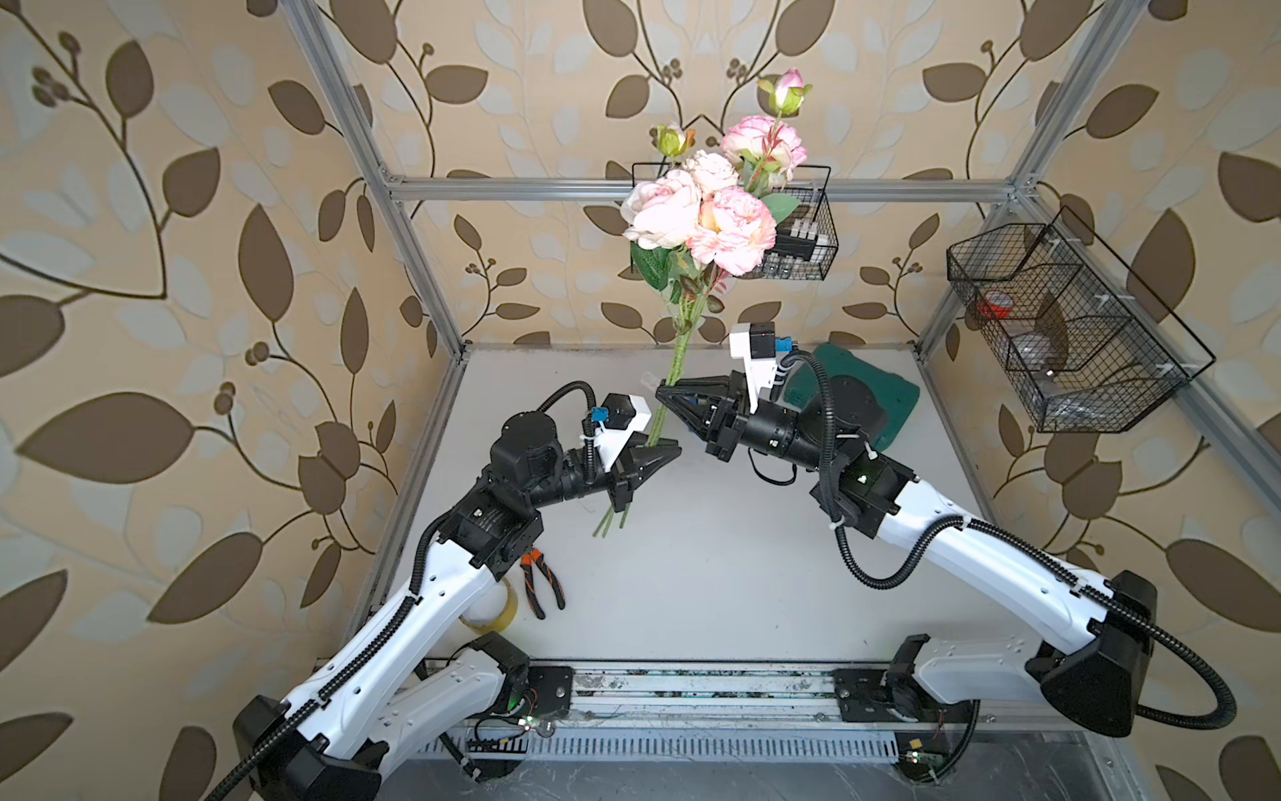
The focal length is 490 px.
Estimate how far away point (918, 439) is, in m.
1.063
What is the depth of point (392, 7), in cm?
74.1
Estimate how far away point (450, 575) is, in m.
0.470
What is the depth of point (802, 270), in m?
0.899
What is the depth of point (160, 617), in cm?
54.1
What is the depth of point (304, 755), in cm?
37.7
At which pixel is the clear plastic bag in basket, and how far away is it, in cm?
(1033, 351), 81.1 cm
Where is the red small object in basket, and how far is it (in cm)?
(985, 308), 83.5 cm
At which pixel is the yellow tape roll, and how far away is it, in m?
(504, 620), 0.805 m
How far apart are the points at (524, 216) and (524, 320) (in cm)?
28.3
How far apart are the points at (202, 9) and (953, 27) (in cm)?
106.5
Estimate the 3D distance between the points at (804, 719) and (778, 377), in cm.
55.7
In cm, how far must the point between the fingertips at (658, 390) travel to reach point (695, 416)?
5.4
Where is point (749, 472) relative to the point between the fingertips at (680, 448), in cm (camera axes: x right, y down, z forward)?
8.3, 2.5, -3.4
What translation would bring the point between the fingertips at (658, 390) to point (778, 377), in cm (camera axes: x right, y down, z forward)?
13.0, -1.4, -3.8
